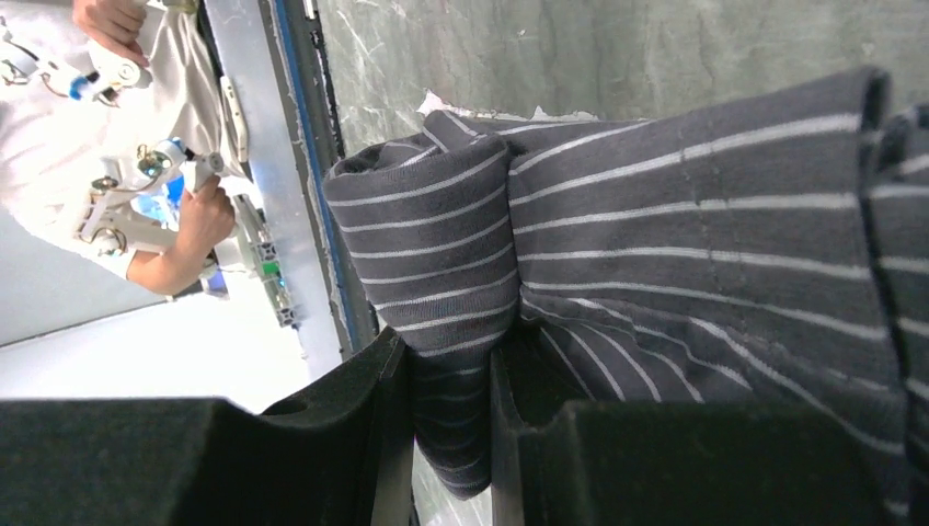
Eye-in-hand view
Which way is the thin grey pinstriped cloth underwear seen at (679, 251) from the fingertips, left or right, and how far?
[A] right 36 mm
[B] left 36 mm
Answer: A
